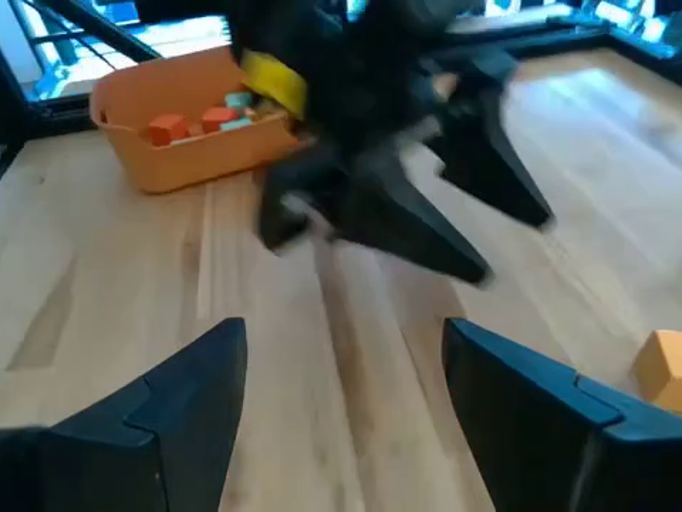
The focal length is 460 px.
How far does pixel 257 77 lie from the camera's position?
0.846 ft

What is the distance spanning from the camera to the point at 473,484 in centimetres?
22.3

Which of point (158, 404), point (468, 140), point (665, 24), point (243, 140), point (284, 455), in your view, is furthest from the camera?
point (665, 24)

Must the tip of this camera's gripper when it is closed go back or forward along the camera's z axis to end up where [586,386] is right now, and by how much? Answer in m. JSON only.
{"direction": "back", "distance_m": 0.036}

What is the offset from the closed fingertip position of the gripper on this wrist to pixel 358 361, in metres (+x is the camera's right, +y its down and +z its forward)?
(0.008, 0.044, 0.168)

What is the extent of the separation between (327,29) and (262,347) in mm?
187

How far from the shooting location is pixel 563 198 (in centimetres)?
38.2

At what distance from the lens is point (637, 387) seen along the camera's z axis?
257 mm

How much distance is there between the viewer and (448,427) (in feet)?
0.803

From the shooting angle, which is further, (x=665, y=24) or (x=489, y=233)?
(x=665, y=24)

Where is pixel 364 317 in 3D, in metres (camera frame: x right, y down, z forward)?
(0.015, 0.040, 0.302)

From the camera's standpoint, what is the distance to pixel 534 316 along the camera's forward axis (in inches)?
11.66

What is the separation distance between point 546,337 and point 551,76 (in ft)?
1.284

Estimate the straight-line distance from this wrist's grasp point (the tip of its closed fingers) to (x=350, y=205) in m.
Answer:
0.108

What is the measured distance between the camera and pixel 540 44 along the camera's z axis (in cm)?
59.1

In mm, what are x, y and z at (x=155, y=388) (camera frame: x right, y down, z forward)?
(-29, 21, 69)

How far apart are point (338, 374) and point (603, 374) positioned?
0.145m

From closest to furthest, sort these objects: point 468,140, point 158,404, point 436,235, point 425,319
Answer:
1. point 158,404
2. point 436,235
3. point 468,140
4. point 425,319

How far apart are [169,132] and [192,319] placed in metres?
0.233

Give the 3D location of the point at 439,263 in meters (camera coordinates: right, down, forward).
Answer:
(0.045, 0.004, 0.218)

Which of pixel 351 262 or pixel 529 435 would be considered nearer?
pixel 529 435

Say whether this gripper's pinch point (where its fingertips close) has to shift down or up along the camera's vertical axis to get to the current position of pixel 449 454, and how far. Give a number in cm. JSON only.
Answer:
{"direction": "down", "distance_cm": 8.0}

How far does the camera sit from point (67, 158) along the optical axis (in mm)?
492

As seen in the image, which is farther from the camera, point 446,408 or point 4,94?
point 4,94

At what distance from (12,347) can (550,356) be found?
0.346 m

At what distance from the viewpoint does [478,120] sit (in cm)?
25.1

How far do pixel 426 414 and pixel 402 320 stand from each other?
6.6 cm
